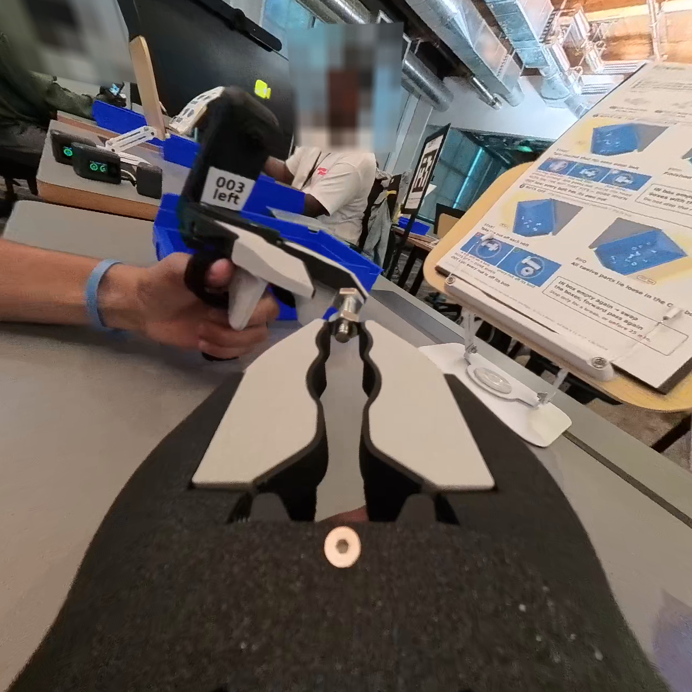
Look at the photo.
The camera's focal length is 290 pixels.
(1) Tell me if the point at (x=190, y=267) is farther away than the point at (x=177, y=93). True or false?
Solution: false
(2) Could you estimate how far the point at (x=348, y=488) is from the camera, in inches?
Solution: approx. 9.0 inches
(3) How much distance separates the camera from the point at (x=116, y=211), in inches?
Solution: approx. 23.5 inches
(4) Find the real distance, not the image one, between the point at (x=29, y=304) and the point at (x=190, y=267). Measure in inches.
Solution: approx. 6.7 inches
